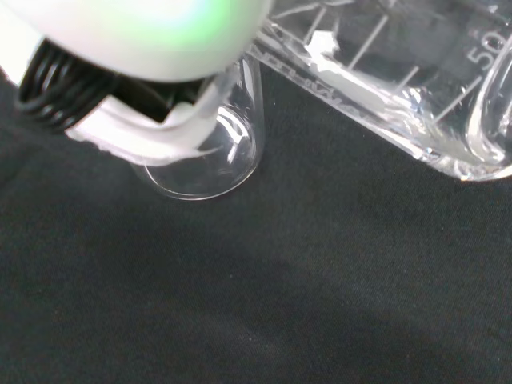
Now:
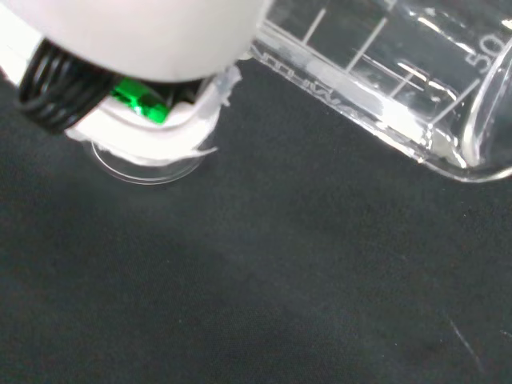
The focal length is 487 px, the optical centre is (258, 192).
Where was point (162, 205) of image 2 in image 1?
[219, 217]
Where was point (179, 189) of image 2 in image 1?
[236, 198]
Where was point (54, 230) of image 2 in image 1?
[114, 257]
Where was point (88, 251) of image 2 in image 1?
[148, 274]
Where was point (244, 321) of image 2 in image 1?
[322, 333]
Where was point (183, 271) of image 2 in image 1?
[248, 284]
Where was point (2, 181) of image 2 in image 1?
[62, 215]
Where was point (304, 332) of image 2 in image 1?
[395, 340]
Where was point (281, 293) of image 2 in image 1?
[361, 297]
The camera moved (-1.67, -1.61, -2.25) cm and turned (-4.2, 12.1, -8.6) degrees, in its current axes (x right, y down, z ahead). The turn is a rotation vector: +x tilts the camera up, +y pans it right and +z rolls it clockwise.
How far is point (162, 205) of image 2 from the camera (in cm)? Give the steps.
Match in image 1: (219, 217)
Lens distortion: small
Without the rotation = (219, 217) rotated by (4.2, -12.1, 8.6) degrees = (112, 167)
Shift in x = 112 - 162 = -50 px
Pixels from centre = 112 - 258 = -146 px
Depth = (focal length * move right - pixels from centre * move ahead) / shift = (487 * (-1.67) - (-146) * (-2.25)) / (-50) = (-813.29 - 328.5) / (-50) = -1141.79 / (-50) = 22.8 cm
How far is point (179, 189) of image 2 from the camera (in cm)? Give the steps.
Match in image 1: (236, 198)
Lens distortion: small
Without the rotation = (236, 198) rotated by (4.2, -12.1, 8.6) degrees = (133, 150)
Shift in x = 133 - 179 = -46 px
Pixels from centre = 133 - 258 = -125 px
Depth = (focal length * move right - pixels from centre * move ahead) / shift = (487 * (-1.67) - (-125) * (-2.25)) / (-46) = (-813.29 - 281.25) / (-46) = -1094.54 / (-46) = 23.8 cm
